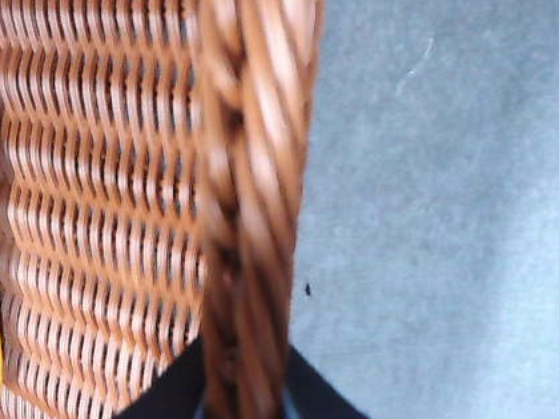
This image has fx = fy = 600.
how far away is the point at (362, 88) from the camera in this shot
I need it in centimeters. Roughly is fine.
25 cm.

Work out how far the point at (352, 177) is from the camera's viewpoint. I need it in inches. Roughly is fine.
10 in.

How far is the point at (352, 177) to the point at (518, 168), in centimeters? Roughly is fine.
6 cm.

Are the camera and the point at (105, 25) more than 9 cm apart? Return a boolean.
True

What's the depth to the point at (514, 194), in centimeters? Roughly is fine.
24 cm.

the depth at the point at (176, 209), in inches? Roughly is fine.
6 in.

